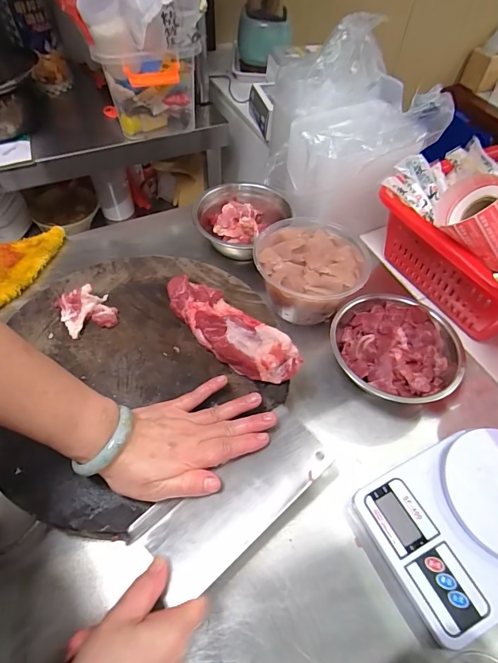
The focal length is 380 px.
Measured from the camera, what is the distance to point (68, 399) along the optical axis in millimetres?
303

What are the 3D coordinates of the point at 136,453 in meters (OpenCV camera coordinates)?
(-0.095, 0.104, 0.327)

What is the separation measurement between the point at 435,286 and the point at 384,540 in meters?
0.319

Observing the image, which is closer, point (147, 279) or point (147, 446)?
point (147, 446)

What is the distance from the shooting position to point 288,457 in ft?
1.194

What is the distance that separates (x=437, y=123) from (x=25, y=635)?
2.194 feet

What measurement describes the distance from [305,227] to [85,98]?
726 millimetres

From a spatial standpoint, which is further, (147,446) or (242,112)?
(242,112)

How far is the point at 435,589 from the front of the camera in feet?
1.081

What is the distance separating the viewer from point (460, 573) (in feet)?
1.088

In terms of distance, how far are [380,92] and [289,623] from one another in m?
0.670

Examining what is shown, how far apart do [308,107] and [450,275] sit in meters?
0.315

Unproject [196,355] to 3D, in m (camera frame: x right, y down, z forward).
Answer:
(-0.060, 0.028, 0.439)

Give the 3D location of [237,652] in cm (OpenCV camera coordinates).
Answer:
(-1.0, 26.6, 31.8)

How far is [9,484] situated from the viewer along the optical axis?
0.356 m

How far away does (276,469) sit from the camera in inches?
14.09

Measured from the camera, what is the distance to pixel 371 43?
52.5cm

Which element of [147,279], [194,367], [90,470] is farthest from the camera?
[147,279]

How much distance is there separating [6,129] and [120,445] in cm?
72.9

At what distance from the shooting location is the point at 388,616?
1.088ft

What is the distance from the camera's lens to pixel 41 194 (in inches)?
42.19

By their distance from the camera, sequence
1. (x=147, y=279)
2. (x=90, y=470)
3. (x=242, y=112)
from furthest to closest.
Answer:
1. (x=242, y=112)
2. (x=147, y=279)
3. (x=90, y=470)
